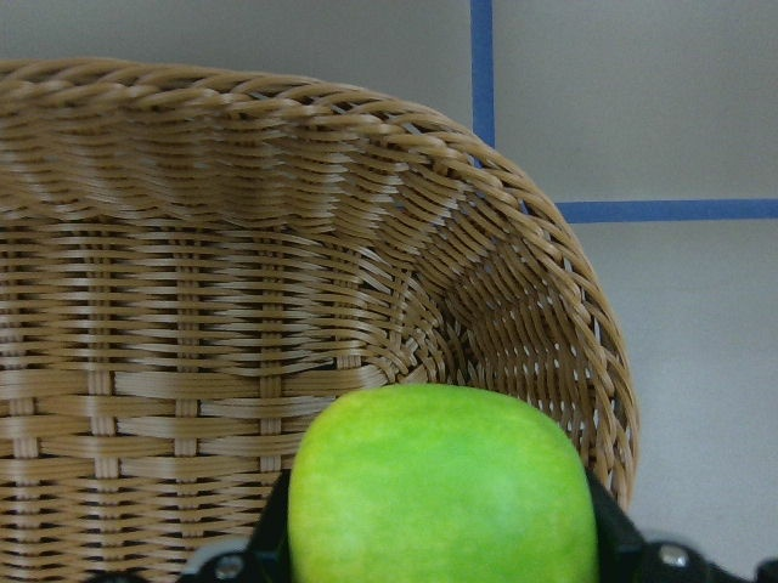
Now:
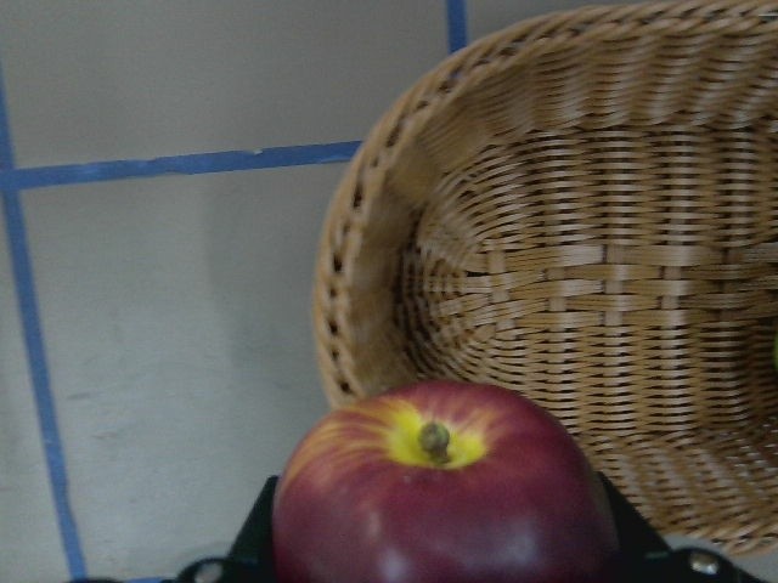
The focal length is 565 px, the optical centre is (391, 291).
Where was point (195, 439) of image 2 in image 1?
out of view
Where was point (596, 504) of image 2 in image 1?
on the gripper
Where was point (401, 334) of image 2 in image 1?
out of view
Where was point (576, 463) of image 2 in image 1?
on the gripper
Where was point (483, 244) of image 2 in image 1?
out of view
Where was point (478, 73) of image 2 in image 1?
out of view
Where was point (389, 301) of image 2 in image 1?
out of view
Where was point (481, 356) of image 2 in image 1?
out of view
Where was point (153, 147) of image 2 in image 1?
out of view
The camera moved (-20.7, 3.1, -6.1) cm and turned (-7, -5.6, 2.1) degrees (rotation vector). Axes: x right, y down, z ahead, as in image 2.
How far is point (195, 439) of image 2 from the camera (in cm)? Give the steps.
Same point in image 1: out of view, so can't triangulate
Depth ~ 31.5 cm
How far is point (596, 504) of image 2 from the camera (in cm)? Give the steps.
Same point in image 1: it moves with the camera, so can't triangulate
Depth ~ 12.8 cm
